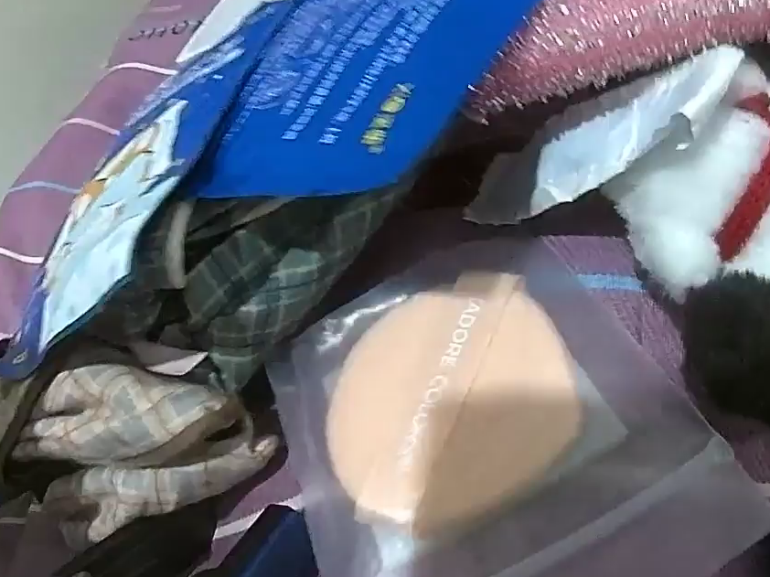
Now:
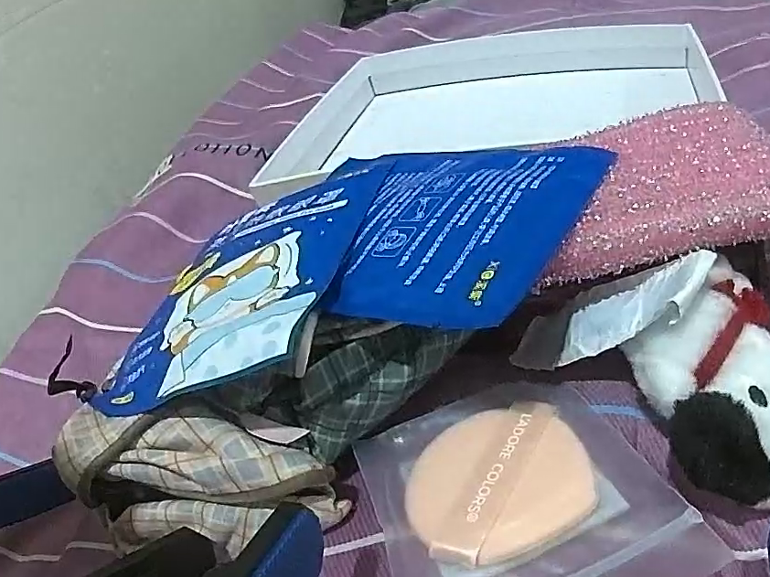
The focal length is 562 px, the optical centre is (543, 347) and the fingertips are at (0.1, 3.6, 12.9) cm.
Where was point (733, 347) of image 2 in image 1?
out of view
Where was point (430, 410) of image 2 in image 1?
[359, 294]
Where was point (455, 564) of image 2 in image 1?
[393, 533]
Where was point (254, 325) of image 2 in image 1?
[106, 239]
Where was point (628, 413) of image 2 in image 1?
[626, 287]
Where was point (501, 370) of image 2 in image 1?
[454, 229]
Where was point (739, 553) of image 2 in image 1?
out of view
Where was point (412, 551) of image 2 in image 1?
[337, 515]
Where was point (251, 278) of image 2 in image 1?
[128, 172]
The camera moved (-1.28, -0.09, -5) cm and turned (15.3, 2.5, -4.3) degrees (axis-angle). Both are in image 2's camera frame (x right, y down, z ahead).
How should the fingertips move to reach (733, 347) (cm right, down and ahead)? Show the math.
In image 1: out of view, so can't triangulate
Depth by eye ≈ 15.1 cm
Right of the camera ≈ 5.3 cm
Down from the camera ≈ 0.0 cm
From the fingertips = (right, down, depth) - fingertips = (5.3, 0.0, 15.1) - (0.1, 3.6, 12.9) = (5.2, -3.6, 2.2) cm
Would closing now pinch that exact spot? no
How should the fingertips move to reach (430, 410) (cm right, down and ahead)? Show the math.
In image 1: (359, 294)
Lens distortion: small
Without the rotation = (359, 294) rotated by (-15.3, -2.5, 4.3) degrees = (329, 430)
Disparity in x = 329 - 430 = -101 px
Pixels from centre = 329 - 543 = -214 px
Depth = (focal length · move right - pixels from centre · move ahead) / disparity = (562 · (-1.28) - (-214) · (-5)) / (-101) = (-719.36 - 1070) / (-101) = -1789.36 / (-101) = 17.7 cm
Right of the camera = (x - centre x) · depth / focal length = (430 - 543) · 17.7 / 562 = -3.6 cm
Down from the camera = (y - centre y) · depth / focal length = (410 - 347) · 17.7 / 562 = 2.0 cm
From the fingertips = (right, down, depth) - fingertips = (-3.6, 2.0, 17.7) - (0.1, 3.6, 12.9) = (-3.7, -1.6, 4.8) cm
Would closing now pinch that exact spot? no
